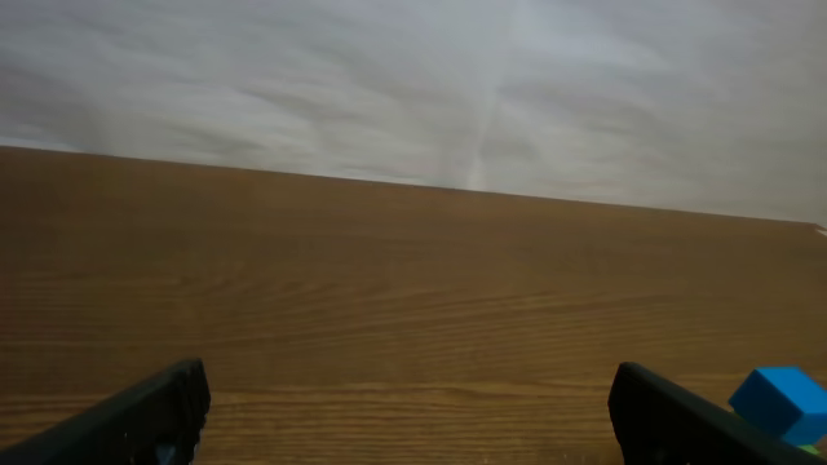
Operator: Does the blue cube appear on the left or right relative to the tool tip?
Robot: right
Operator: Tell me the along-axis distance from the gripper's tips to the blue cube. [m] Roughly is fine.
Robot: 0.10
